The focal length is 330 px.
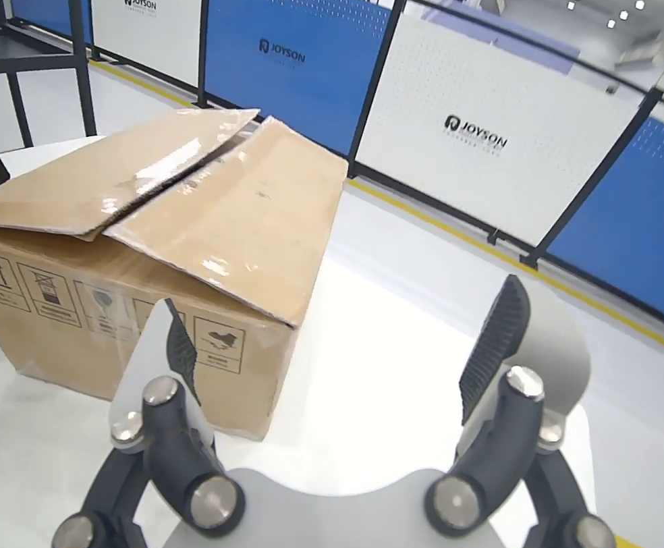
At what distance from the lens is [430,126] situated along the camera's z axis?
2.126m

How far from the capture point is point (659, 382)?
5.003ft

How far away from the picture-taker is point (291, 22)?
7.131 feet

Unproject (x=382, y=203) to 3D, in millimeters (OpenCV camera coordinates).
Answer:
(339, -470, 2192)

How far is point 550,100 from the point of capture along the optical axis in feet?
5.709

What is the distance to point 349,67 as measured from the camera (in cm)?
217.4

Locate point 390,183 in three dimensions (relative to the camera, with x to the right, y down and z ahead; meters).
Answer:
(0.444, -0.685, 2.456)

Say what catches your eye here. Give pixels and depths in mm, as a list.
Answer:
- box (150, 227): 200 mm

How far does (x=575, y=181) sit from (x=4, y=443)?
250.9 cm

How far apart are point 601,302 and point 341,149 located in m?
2.121

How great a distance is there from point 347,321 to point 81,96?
32.64 inches

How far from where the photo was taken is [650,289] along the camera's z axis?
195.1 centimetres

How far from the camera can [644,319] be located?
1.976m

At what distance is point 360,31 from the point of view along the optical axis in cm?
202.2

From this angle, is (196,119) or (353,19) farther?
(353,19)

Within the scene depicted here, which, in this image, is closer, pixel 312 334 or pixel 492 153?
pixel 312 334

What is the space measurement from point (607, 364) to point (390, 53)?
221.3 centimetres

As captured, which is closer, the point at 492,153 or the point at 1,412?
the point at 1,412
